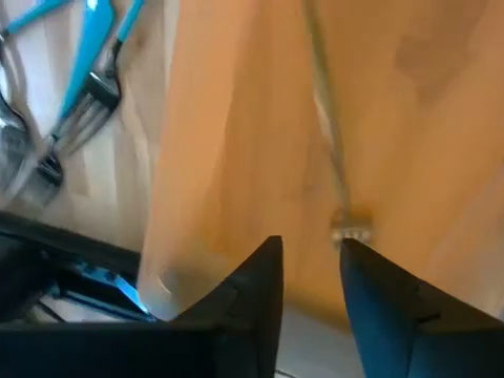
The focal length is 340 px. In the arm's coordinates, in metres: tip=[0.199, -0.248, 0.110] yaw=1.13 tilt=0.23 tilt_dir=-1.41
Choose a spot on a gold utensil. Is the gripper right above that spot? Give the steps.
Gold utensil: at (328, 126)
Where the gripper would land: (333, 139)
Error right in the picture ≈ -0.004 m
Error up in the picture ≈ 0.008 m
Picture right, in the arm's axes = (cos(yaw), sin(yaw)) = (cos(1.13), sin(1.13)) = (0.427, 0.904)
Picture up, in the arm's axes = (-sin(yaw), cos(yaw)) = (-0.904, 0.427)
Move = error right × picture right + error up × picture up = -0.004 × (0.427, 0.904) + 0.008 × (-0.904, 0.427) = (-0.009, 0.000) m
Goal = tip + move = (0.199, -0.248) + (-0.009, 0.000) = (0.190, -0.248) m
Distance to move = √((-0.009)² + 0.000²) = 0.009 m
Lined up (within 0.02 m)? 0.009 < 0.02, so yes
